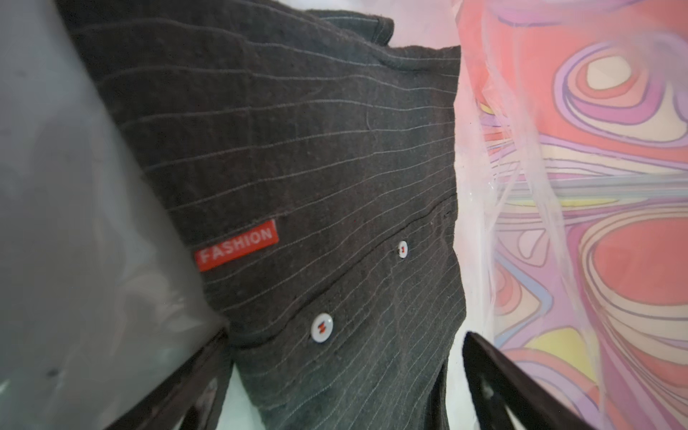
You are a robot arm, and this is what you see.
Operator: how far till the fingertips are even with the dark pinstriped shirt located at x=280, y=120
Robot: Roughly 4.0 centimetres ahead of the tips.
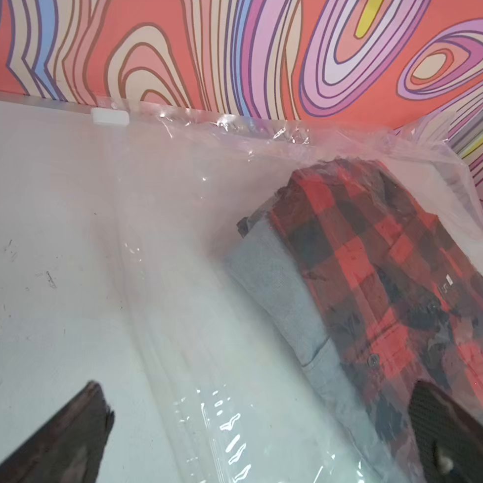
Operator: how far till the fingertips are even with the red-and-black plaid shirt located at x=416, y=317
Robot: Roughly 20.4 centimetres ahead of the tips.
